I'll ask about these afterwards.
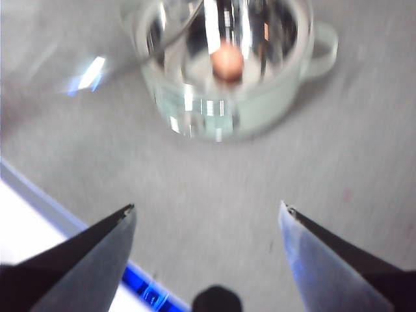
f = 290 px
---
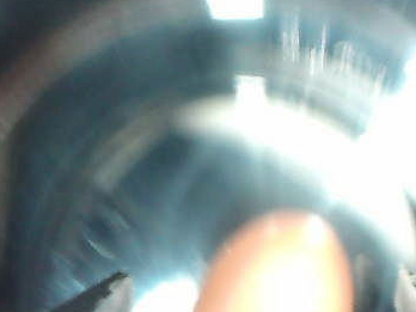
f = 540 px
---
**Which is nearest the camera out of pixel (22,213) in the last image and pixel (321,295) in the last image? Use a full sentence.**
In the depth comparison of pixel (22,213) in the last image and pixel (321,295) in the last image, the closer one is pixel (321,295) in the last image.

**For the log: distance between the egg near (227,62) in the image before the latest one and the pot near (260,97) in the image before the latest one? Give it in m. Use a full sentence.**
The actual distance between the egg near (227,62) in the image before the latest one and the pot near (260,97) in the image before the latest one is close to 0.140 m.

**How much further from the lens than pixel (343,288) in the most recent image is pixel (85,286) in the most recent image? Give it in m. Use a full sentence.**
The camera's distance to pixel (85,286) in the most recent image is greater than its distance to pixel (343,288) in the most recent image by 0.029 m.

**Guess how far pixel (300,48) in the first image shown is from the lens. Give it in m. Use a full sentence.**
Pixel (300,48) in the first image shown sits 0.363 m from the camera.

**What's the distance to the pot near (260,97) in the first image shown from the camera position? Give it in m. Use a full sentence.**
Seen from the camera, the pot near (260,97) in the first image shown lies at a depth of 0.356 m.

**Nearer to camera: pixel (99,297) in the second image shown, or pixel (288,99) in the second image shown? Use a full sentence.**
Weighing pixel (99,297) in the second image shown against pixel (288,99) in the second image shown for camera distance, the nearer is pixel (99,297) in the second image shown.

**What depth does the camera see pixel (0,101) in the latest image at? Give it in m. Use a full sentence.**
The distance from the camera to pixel (0,101) in the latest image is 0.168 m.

